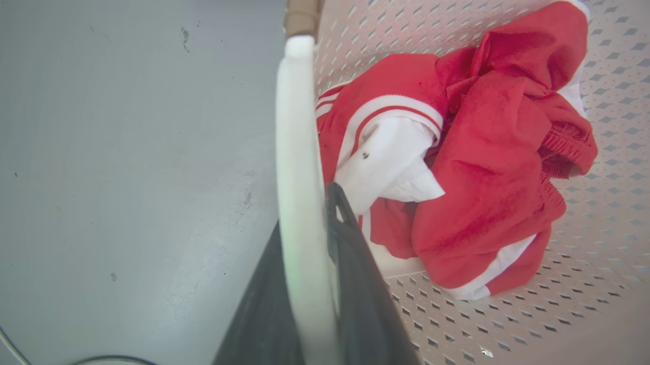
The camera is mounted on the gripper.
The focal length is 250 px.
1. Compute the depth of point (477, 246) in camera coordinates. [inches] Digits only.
8.5
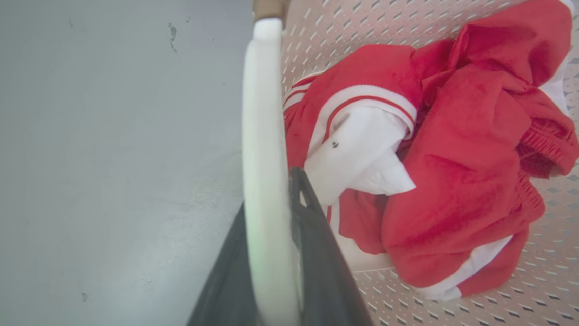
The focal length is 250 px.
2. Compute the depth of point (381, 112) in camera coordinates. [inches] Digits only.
7.0
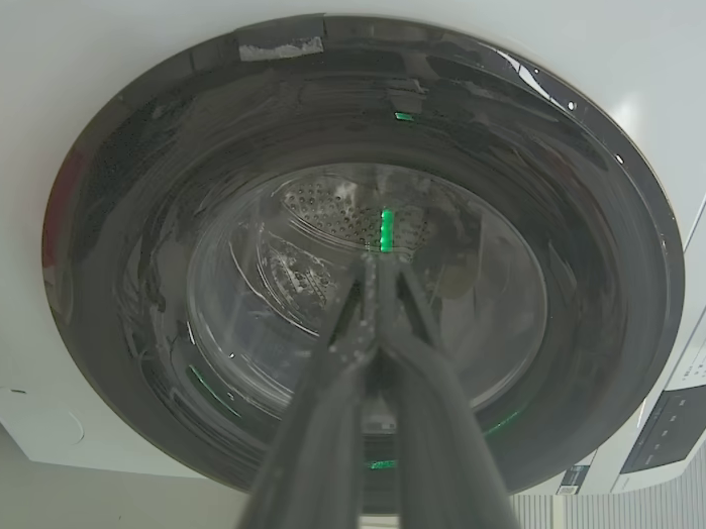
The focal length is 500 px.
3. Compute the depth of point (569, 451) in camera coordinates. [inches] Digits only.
18.0
